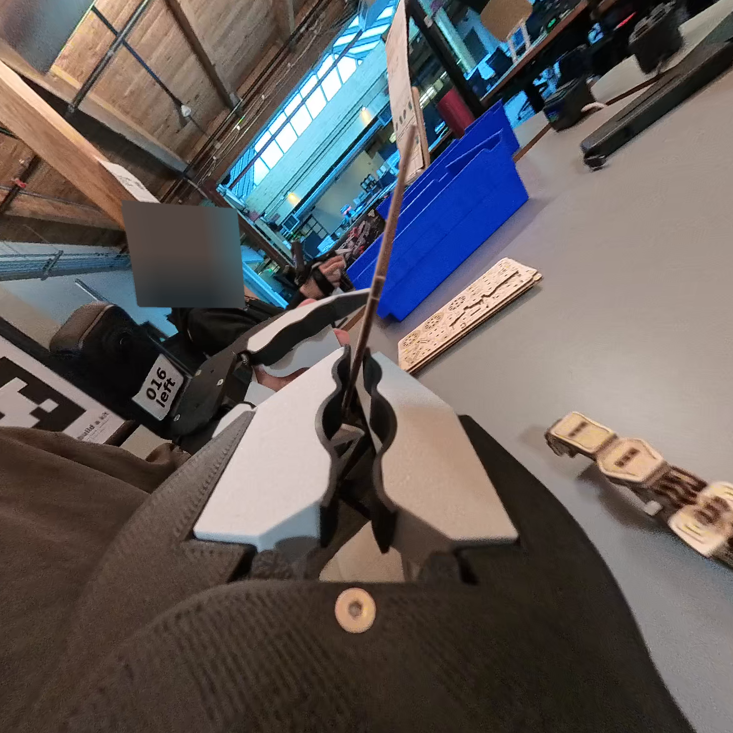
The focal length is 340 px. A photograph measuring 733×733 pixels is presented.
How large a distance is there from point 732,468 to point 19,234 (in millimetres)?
5262

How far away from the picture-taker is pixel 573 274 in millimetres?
307

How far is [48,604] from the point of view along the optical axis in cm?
19.5

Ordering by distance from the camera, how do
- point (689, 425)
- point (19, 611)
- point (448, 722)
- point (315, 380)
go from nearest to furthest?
point (448, 722)
point (315, 380)
point (689, 425)
point (19, 611)

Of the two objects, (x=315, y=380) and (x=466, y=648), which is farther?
(x=315, y=380)

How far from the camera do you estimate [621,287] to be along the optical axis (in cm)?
25.1

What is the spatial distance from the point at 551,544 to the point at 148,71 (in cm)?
514.6

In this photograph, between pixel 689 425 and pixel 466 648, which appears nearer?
pixel 466 648

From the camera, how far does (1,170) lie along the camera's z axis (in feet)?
9.836

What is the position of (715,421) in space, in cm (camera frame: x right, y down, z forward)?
(15.3, 2.4, 15.2)

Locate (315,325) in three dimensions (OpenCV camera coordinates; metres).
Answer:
(-0.036, -0.028, 0.233)

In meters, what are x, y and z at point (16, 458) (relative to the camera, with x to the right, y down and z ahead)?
(-0.277, 0.072, 0.255)

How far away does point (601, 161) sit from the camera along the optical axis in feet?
1.339

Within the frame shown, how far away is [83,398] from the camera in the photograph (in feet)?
2.042

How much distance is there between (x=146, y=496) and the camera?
0.293 meters

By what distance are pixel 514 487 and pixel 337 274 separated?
2.778 feet

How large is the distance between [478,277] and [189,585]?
1.514 ft

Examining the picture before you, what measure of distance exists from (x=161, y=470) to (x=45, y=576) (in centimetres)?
14.8

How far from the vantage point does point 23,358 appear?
1.897 feet

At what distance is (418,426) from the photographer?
0.296ft

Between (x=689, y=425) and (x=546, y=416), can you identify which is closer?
(x=689, y=425)

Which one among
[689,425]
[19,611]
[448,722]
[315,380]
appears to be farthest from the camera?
[19,611]

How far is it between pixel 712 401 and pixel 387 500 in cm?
17.7
